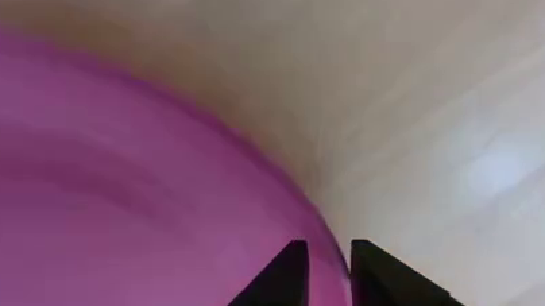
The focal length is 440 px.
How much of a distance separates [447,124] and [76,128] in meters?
0.10

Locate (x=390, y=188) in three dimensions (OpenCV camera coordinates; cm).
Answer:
(3.5, 1.0, 12.9)

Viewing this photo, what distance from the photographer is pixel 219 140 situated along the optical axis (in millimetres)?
107

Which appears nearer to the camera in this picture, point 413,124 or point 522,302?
point 413,124

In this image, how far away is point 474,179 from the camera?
131 mm

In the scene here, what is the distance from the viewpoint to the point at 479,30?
0.11 metres

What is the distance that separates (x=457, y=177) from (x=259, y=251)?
6.3 centimetres

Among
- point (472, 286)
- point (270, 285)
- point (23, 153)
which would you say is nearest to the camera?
point (270, 285)

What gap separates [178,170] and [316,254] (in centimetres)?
4.6

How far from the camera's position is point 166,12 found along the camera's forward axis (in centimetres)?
9.9

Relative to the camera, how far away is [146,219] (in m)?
0.11

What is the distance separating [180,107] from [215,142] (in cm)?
1.2

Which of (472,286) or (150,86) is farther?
(472,286)

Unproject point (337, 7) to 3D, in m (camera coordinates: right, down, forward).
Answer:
(0.015, -0.033, 0.102)

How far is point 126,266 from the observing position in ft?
0.38

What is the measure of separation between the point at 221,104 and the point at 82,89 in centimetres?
3.2

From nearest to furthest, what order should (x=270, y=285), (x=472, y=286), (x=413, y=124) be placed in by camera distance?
(x=270, y=285) → (x=413, y=124) → (x=472, y=286)

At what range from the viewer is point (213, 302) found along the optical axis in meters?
0.12

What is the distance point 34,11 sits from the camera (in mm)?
96

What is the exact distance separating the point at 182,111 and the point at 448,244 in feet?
0.32

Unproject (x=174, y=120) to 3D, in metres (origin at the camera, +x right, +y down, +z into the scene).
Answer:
(-0.023, -0.007, 0.103)

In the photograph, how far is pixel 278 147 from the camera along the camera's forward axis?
0.383 ft

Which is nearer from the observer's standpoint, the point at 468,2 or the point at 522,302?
the point at 468,2
